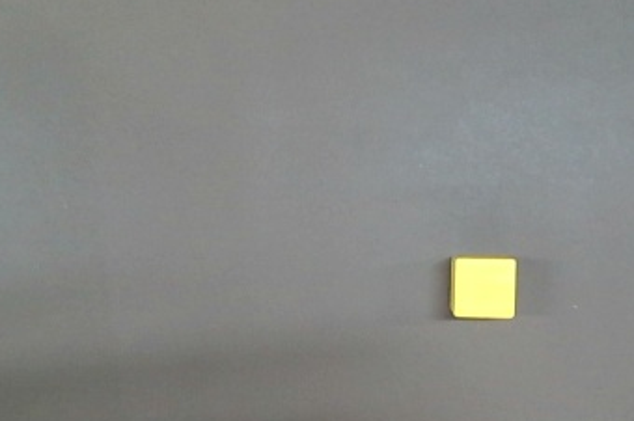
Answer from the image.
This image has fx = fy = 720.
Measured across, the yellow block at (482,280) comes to 5.4cm.
